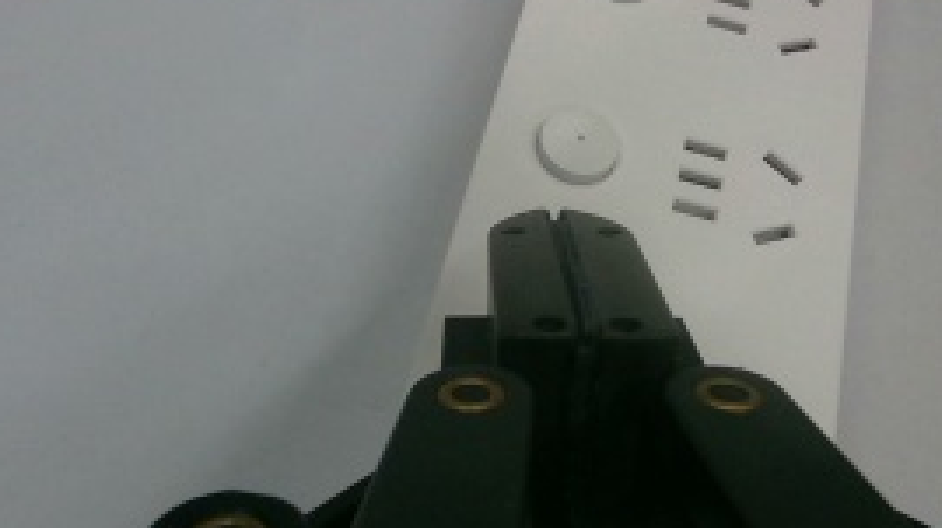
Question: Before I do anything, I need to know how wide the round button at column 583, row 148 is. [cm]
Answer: 1.5 cm

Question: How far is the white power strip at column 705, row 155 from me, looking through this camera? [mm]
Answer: 141 mm

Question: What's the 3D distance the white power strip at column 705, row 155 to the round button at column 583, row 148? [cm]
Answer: 2.4 cm

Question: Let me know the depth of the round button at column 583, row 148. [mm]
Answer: 138 mm

